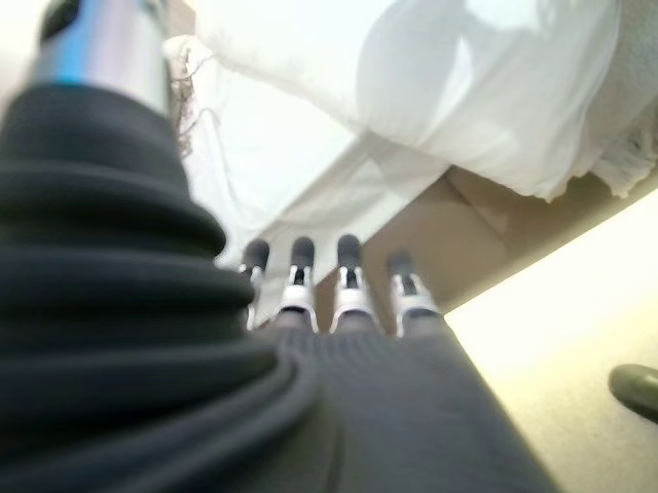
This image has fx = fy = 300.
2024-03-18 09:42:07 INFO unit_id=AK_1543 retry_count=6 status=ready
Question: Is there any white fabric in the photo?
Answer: Yes

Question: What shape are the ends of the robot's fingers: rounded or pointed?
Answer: Rounded

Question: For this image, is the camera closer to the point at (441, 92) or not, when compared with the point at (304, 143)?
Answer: Yes.

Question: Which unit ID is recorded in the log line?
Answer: The unit ID recorded is AK_1543.

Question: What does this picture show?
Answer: A close-up from a robot's wrist shows a dark ribbed sleeve and a hand with four dark-tipped metallic fingers reaching towards white fabric over a brownish surface.

